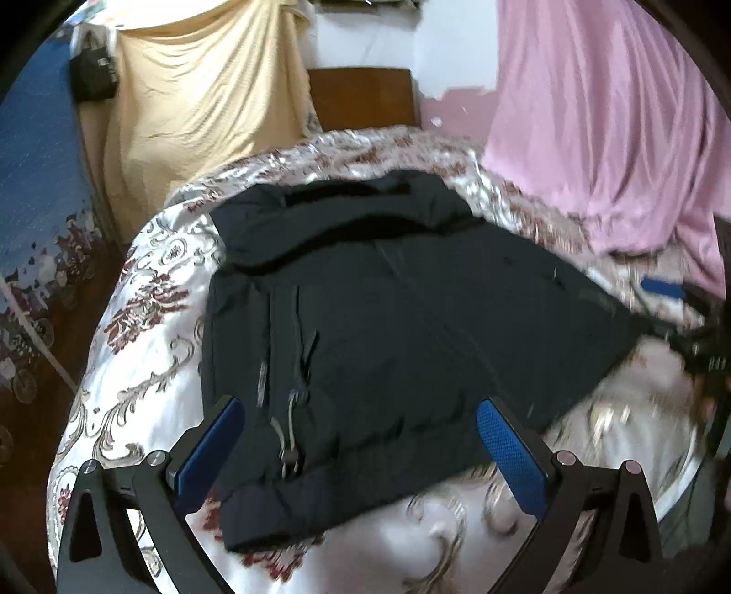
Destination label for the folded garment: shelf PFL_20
- What's the distance to the surface at column 264, row 297 from the camera position? Answer in inches. Reply in plain English.
- It's 12.2 in away.
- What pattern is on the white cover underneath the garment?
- Floral scrollwork
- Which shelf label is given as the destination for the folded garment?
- PFL_20
- What's the camera's distance to the large black jacket located at column 389, row 320? Answer in inches. Reply in plain English.
- Looks like 10.4 in.
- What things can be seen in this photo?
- A dark garment on a covered bed or table, pink and cream hanging cloths, a small black bag, and robot grippers with blue pads.
- distance from camera to the surface at column 232, row 200? Answer in inches. Reply in plain English.
- That's 19.9 in.
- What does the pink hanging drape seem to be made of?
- Fabric
- Please report the distance between the lens and the surface at column 375, row 317. Answer in inches. Reply in plain English.
- Roughly 10.5 in.
